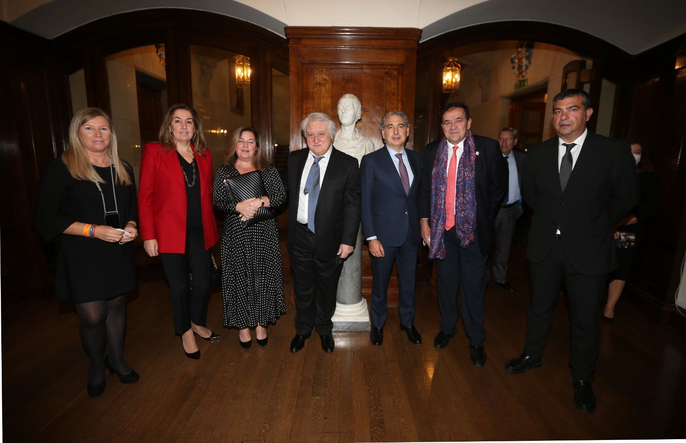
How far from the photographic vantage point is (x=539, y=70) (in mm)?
6648

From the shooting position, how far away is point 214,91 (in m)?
5.90

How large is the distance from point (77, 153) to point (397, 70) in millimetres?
3032

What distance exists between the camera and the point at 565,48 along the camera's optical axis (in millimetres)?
4637

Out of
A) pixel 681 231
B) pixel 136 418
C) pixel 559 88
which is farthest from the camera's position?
pixel 559 88

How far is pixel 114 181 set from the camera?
7.80 ft

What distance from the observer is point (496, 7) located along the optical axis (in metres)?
3.92

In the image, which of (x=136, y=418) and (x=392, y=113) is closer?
(x=136, y=418)

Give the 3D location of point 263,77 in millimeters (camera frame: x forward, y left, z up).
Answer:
(4539, 1029, 1857)

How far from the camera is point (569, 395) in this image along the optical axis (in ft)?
8.07

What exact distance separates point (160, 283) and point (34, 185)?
181 centimetres

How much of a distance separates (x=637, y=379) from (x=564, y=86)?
12.8 feet

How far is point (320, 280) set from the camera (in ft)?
9.55

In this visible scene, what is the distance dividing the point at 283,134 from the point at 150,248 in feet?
26.2

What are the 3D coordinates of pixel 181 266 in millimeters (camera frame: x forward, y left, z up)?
(2734, 1258, -351)

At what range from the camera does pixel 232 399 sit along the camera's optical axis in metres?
2.41

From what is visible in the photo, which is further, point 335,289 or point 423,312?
point 423,312

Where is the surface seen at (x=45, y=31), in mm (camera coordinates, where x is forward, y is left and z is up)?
(4168, 3536, 2250)

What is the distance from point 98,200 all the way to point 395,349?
8.24 feet

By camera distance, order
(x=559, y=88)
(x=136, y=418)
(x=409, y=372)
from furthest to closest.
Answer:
(x=559, y=88) → (x=409, y=372) → (x=136, y=418)

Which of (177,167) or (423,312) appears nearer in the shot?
(177,167)

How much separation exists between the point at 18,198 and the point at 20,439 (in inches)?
121

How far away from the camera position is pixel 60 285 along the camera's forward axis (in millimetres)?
2297
